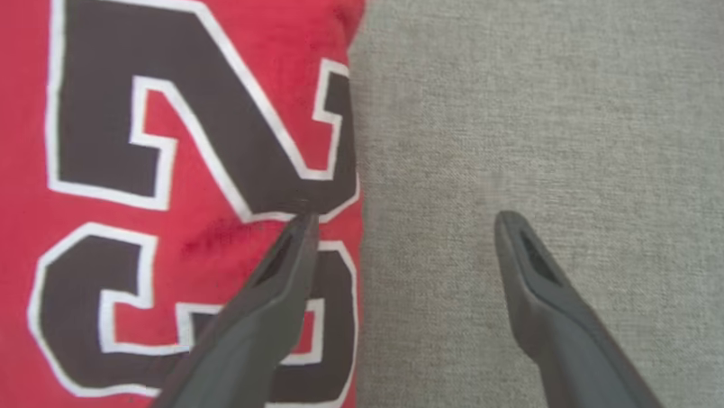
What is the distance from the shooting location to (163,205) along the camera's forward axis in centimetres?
10.0

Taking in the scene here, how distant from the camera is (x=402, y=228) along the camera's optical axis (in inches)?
5.86

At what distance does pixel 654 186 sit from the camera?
0.473 feet

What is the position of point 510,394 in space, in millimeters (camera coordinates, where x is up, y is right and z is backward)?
(-61, 47, -133)

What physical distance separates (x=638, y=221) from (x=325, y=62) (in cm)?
11.7

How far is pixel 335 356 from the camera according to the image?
0.366 ft

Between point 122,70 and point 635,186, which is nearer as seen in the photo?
point 122,70

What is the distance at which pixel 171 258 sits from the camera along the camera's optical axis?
0.100 meters

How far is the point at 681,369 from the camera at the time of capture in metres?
0.129

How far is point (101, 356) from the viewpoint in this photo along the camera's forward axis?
0.105 m

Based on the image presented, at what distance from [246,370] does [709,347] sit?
0.478 feet

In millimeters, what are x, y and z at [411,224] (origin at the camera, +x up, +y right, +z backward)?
(-7, 17, -149)

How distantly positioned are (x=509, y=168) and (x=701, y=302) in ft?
0.259

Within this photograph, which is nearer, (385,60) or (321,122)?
(321,122)

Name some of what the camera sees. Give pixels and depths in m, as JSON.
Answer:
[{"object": "folded red jersey", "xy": [69, 215], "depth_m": 0.104}]

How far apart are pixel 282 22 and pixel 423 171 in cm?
7.2

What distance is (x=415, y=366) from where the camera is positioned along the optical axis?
13.9 centimetres

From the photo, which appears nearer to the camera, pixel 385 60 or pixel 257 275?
pixel 257 275
